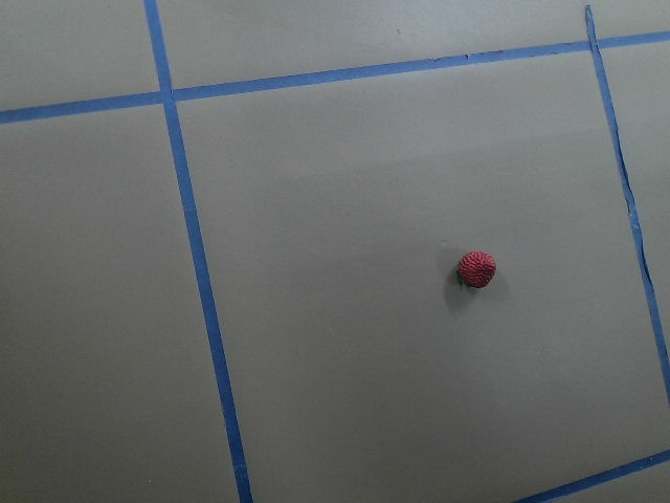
how far away is the surface at (255,204) from the surface at (164,413)
In metres, please. Just the number.
Answer:
0.176
is the surface at (495,135) behind the surface at (164,413) depth-wise
Answer:
yes
I want to know how far the surface at (495,135) is from the surface at (29,312). In metres, please. Just the number.
Answer:
0.409
